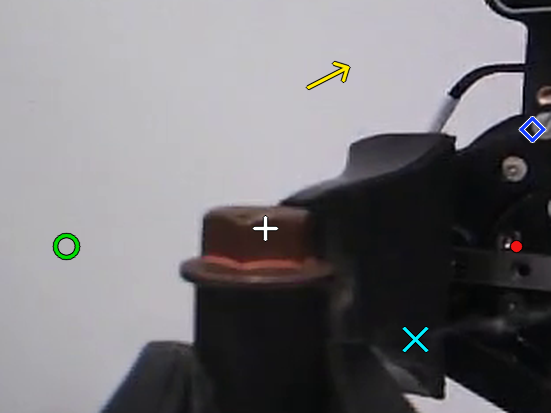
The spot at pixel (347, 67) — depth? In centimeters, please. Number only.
64.5
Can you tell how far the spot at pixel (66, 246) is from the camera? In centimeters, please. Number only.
78.1
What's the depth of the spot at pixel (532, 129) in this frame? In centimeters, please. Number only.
20.2
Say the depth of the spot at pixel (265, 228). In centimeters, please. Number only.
10.7
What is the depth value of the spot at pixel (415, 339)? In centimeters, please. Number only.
19.1
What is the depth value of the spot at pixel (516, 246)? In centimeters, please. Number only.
20.3
